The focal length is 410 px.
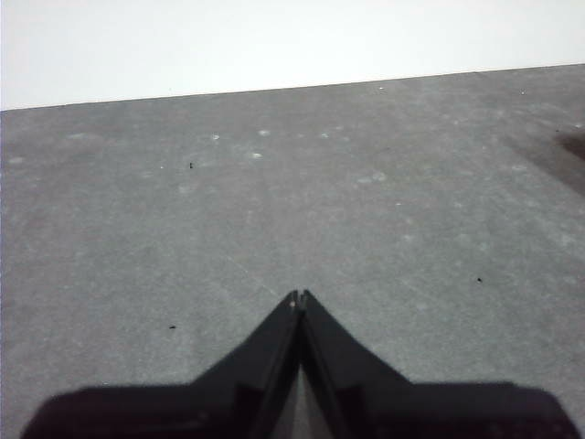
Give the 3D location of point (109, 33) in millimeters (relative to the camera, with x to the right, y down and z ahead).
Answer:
(-290, -285, 637)

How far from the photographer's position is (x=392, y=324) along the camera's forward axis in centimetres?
27.4

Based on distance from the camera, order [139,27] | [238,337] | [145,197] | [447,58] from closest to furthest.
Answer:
[238,337] → [145,197] → [139,27] → [447,58]

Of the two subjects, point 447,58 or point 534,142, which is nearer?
point 534,142

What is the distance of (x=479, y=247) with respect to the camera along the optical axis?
34.0 centimetres

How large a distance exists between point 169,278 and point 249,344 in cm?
24.2

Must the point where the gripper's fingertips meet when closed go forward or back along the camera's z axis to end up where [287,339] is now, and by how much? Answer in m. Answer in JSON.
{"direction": "back", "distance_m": 0.033}

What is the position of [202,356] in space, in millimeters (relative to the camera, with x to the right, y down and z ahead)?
(-60, 84, 258)

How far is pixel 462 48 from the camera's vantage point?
75.0 cm

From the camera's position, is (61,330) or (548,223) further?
(548,223)

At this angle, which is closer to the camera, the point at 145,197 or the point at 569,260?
the point at 569,260

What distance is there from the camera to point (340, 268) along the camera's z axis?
322 mm

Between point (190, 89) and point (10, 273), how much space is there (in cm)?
46.4

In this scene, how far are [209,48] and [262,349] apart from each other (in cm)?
67.4

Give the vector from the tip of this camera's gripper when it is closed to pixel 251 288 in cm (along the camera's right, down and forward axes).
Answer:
(-3.5, 2.4, 17.4)

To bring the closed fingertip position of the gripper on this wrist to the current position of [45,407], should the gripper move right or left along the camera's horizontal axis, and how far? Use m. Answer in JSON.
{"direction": "left", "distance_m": 0.033}

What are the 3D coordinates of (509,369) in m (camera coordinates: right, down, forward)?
(0.122, 0.087, 0.243)

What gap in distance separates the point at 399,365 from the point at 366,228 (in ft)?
0.47

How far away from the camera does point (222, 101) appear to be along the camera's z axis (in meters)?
0.68

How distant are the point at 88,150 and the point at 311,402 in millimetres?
520

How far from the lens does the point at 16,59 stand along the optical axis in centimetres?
63.4

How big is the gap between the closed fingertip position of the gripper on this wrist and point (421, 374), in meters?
0.14

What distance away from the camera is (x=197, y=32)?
2.163 feet

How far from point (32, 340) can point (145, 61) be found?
523 mm

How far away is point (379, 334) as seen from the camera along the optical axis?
0.27 meters

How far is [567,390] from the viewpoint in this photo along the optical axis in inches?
9.06

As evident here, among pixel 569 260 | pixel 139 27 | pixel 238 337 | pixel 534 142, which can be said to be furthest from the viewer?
pixel 139 27
